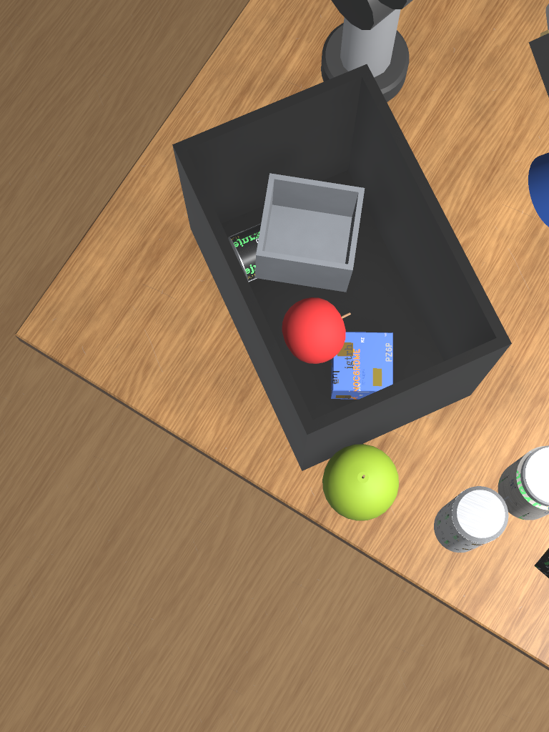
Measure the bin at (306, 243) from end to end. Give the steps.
True size ≈ 11.0 cm
Edges: (300, 285), (317, 181)
Size in pixels = √((317 − 300)² + (285 − 181)²) = 105 px
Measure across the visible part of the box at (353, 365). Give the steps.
True size ≈ 6.4 cm
Edges: (331, 365), (392, 365)
Size in pixels = 392 − 331 = 61 px
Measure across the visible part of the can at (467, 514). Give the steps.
True size ≈ 5.0 cm
Edges: (458, 494), (482, 544)
Size in pixels = √((482 − 458)² + (544 − 494)²) = 55 px
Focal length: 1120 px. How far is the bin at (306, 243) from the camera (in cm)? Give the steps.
Depth = focal length × true size / size in pixels = 1120 × 11.0 / 105 = 117.3 cm
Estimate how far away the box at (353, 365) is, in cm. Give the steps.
Depth = focal length × true size / size in pixels = 1120 × 6.4 / 61 = 117.5 cm
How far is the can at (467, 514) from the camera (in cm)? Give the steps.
Depth = focal length × true size / size in pixels = 1120 × 5.0 / 55 = 101.8 cm
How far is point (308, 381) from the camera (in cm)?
121.0
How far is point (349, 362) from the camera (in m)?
1.17
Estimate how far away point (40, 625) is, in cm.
203.2
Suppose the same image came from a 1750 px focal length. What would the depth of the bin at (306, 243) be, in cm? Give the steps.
Depth = focal length × true size / size in pixels = 1750 × 11.0 / 105 = 183.3 cm
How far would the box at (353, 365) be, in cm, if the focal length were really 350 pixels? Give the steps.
Depth = focal length × true size / size in pixels = 350 × 6.4 / 61 = 36.7 cm
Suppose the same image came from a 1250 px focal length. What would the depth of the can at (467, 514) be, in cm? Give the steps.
Depth = focal length × true size / size in pixels = 1250 × 5.0 / 55 = 113.6 cm
